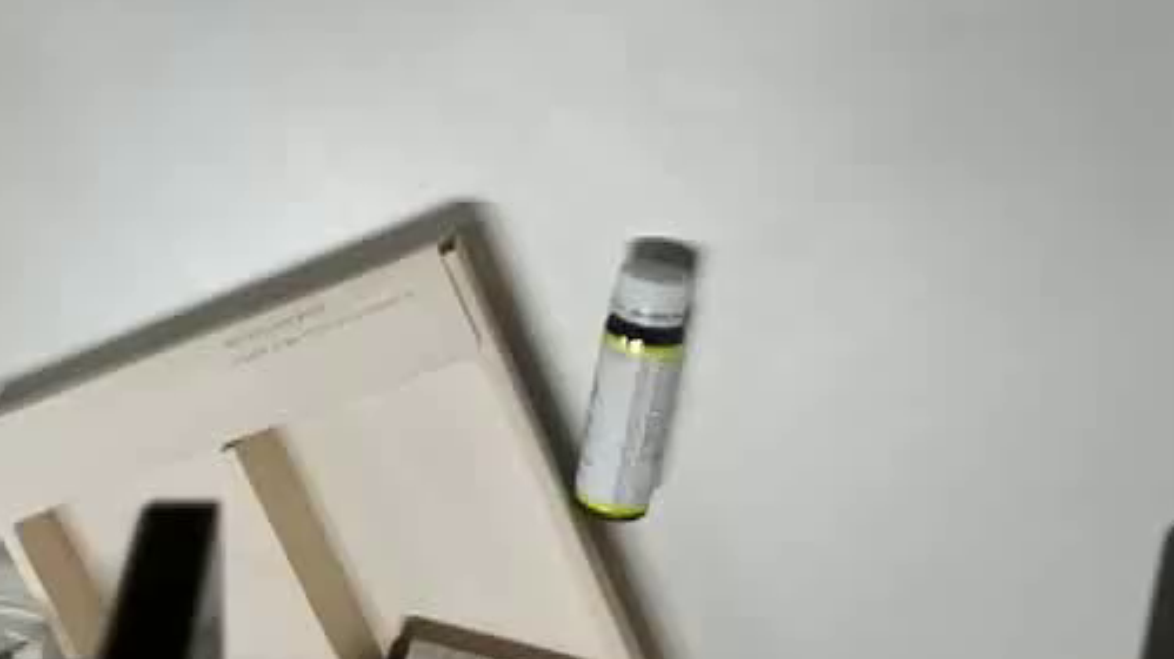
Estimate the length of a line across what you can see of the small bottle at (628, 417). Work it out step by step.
Actual size ≈ 9.0 cm
Edges: (609, 519), (663, 241)
Size in the image = sqrt((663 - 609)^2 + (519 - 241)^2) = 283 px
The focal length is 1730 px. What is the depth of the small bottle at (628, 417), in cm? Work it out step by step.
Depth = focal length * actual size / size in the image = 1730 * 9.0 / 283 = 55.0 cm
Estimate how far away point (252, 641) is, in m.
0.589
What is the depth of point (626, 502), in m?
0.545
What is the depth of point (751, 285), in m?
0.518
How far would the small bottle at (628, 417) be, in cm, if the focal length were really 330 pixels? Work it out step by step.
Depth = focal length * actual size / size in the image = 330 * 9.0 / 283 = 10.5 cm
